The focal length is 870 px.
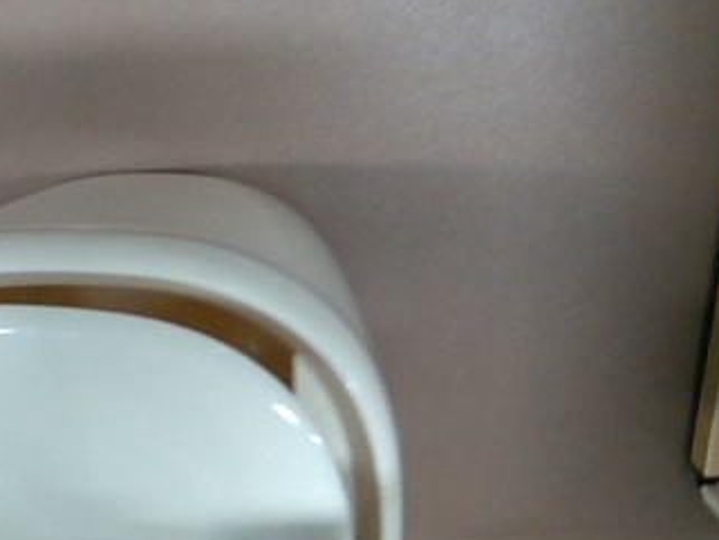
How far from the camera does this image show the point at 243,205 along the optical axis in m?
0.27

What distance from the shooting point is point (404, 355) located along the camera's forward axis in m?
0.31

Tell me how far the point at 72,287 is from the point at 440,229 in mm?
174

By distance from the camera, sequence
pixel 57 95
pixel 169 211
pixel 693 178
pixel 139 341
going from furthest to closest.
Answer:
1. pixel 693 178
2. pixel 57 95
3. pixel 169 211
4. pixel 139 341

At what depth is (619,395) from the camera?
0.32 m

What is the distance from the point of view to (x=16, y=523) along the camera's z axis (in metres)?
0.14

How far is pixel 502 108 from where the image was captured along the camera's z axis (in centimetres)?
28.8

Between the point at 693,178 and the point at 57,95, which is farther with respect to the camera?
the point at 693,178

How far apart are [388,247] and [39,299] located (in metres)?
0.17

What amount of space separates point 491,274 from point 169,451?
0.18m

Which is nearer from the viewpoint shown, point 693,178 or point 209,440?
point 209,440

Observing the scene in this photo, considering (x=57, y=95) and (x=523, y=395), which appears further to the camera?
(x=523, y=395)

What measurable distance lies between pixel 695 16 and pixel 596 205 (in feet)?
0.22

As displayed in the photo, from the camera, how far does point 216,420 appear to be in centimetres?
14.3

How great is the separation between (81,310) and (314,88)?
0.530ft

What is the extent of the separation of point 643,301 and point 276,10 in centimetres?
15.9

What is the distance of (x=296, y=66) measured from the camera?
279 mm

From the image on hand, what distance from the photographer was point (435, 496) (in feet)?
1.06

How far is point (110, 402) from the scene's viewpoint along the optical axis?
0.14 meters

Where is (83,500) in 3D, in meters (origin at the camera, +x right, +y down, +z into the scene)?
(-0.047, 0.040, 0.144)

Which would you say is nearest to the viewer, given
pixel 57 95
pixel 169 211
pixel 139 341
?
pixel 139 341

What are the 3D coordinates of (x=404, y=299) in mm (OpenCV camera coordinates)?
(15, 10, 302)

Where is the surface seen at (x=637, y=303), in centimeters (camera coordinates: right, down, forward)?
(9.6, 1.2, 30.8)
